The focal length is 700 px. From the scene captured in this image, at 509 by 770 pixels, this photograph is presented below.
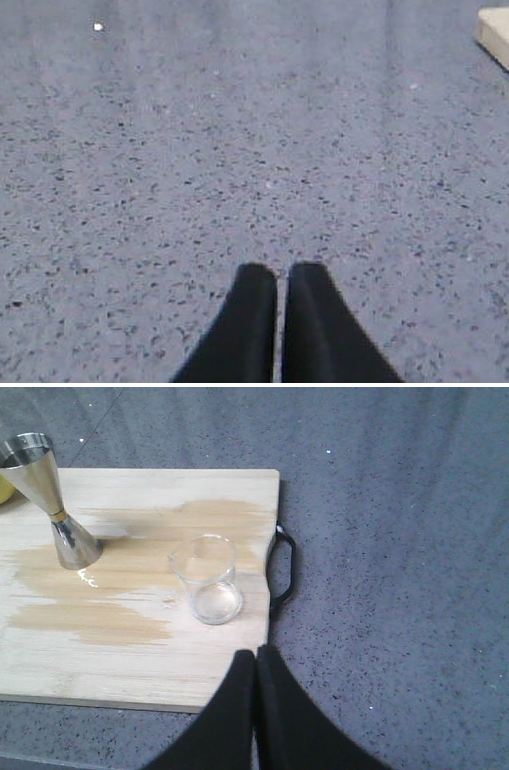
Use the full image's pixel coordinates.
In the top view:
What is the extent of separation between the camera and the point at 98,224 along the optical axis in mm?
264

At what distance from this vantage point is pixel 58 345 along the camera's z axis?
0.215m

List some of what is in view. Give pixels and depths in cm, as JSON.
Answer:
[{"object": "speckled grey counter", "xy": [109, 157], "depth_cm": 30.6}]

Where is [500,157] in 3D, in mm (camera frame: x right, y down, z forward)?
(103, -14, 293)

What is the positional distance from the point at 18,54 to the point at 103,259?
213mm

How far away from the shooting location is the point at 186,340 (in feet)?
0.700

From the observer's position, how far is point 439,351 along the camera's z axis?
20.5 centimetres

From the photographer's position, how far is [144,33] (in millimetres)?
436

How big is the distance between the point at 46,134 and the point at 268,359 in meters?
0.261

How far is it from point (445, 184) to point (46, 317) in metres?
0.154

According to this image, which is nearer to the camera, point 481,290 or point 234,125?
point 481,290

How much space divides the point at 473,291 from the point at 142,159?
147mm

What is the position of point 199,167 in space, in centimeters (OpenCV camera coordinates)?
(-2.3, -1.0, 29.5)

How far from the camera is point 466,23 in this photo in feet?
1.426

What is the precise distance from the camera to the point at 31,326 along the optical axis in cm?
22.1

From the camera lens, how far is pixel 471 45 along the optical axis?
40.1 cm

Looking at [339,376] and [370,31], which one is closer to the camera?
[339,376]

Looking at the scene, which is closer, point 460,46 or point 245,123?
point 245,123
